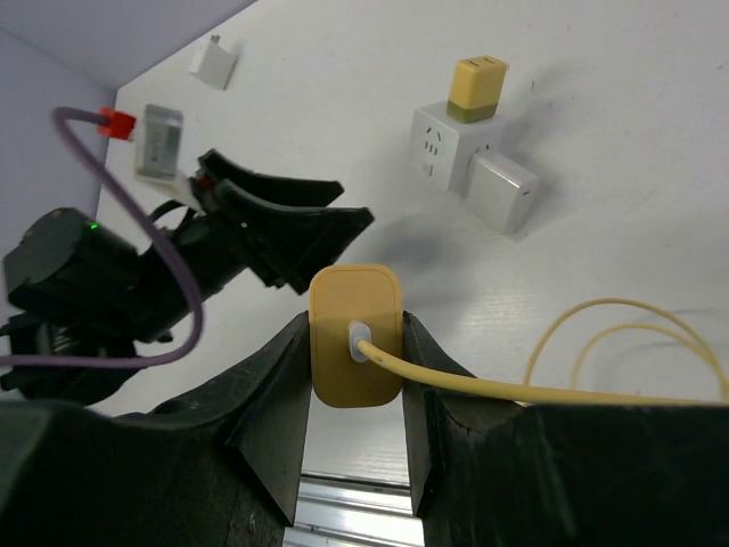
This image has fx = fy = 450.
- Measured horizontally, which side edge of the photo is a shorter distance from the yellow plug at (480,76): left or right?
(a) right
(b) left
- a
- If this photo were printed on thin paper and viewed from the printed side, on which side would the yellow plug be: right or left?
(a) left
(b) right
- b
